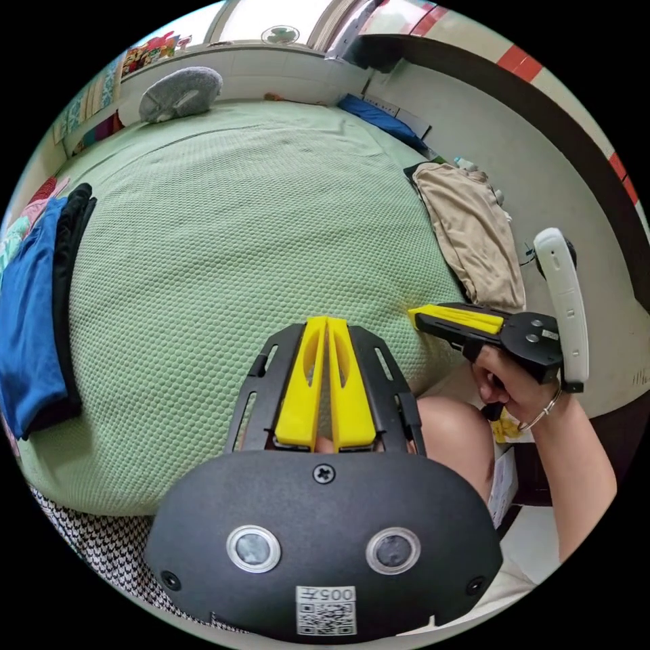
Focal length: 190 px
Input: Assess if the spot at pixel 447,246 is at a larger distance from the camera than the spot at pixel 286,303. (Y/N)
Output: Y.
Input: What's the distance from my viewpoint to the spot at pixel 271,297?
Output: 7.7 inches.
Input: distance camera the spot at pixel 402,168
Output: 16.9 inches.
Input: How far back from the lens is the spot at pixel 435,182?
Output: 11.6 inches.
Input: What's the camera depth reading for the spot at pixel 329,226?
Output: 9.8 inches.
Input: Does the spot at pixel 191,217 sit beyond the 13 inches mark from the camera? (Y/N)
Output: N.
